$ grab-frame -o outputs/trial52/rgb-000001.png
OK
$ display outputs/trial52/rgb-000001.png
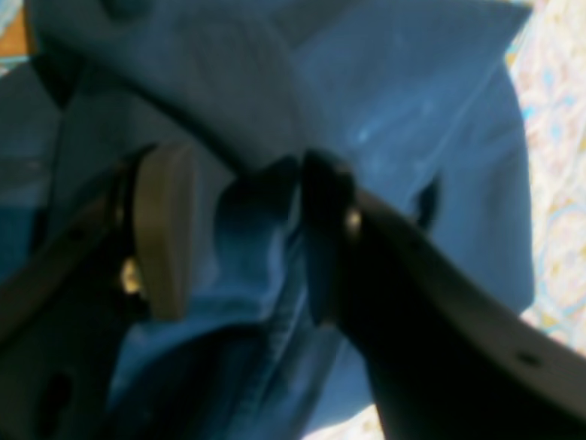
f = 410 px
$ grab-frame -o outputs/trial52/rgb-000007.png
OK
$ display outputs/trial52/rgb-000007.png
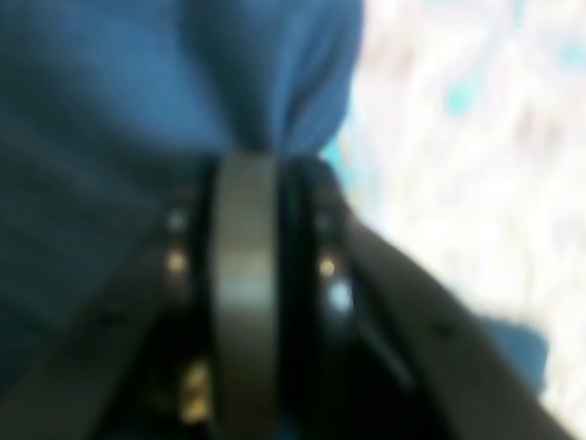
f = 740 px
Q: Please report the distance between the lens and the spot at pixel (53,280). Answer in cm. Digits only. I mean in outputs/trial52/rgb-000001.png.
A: 6.7
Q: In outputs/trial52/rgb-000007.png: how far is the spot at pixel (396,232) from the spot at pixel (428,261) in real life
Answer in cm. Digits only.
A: 1.1
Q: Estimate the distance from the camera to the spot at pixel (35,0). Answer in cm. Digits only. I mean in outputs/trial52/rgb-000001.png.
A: 13.7
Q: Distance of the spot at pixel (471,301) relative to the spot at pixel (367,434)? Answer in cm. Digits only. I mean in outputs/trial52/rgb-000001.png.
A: 21.8
